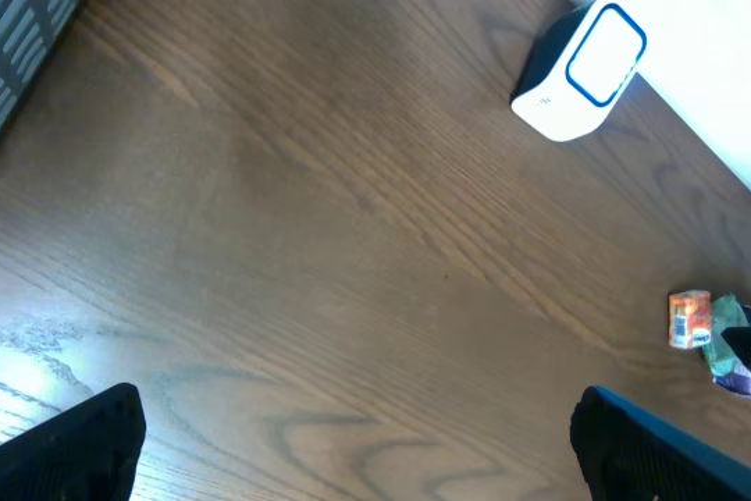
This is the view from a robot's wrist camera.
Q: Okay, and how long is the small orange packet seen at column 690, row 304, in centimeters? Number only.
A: 8.0
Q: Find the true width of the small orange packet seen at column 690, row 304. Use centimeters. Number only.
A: 5.5
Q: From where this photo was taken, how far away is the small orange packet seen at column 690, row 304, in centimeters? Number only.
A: 61.4
